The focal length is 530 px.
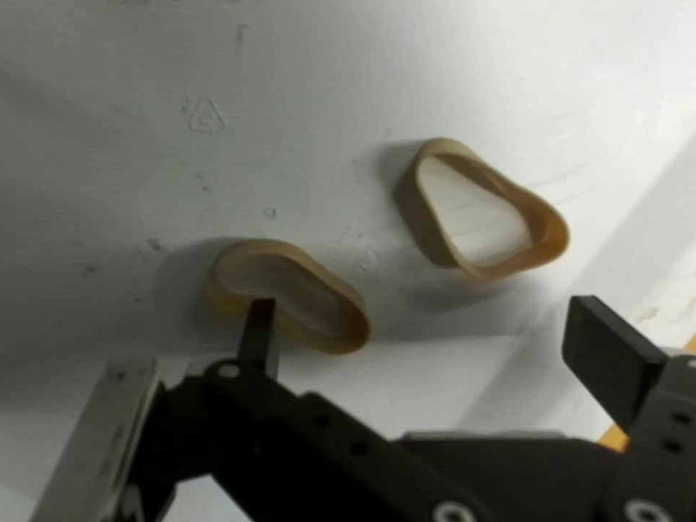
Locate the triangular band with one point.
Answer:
[547,235]

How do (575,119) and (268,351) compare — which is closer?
(268,351)

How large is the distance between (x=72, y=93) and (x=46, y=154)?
0.02 metres

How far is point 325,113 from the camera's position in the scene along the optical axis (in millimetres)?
155

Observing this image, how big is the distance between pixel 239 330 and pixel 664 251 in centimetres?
13.8

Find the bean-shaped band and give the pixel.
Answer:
(351, 318)

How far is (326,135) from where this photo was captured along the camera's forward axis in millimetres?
157

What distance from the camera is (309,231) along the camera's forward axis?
0.540 ft

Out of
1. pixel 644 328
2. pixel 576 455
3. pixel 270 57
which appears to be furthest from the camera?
pixel 644 328

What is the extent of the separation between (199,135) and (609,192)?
0.411 feet

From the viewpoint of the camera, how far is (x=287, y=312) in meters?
0.17

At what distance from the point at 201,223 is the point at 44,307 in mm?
58

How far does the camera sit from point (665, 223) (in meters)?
0.17

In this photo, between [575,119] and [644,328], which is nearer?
[575,119]

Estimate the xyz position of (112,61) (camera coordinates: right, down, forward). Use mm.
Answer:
(-66, -56, 146)

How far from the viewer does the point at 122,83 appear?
0.15 m

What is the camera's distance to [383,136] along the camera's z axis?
158 mm

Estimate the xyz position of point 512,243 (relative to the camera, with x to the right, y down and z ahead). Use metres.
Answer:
(0.052, -0.006, 0.170)

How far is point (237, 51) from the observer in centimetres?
14.8
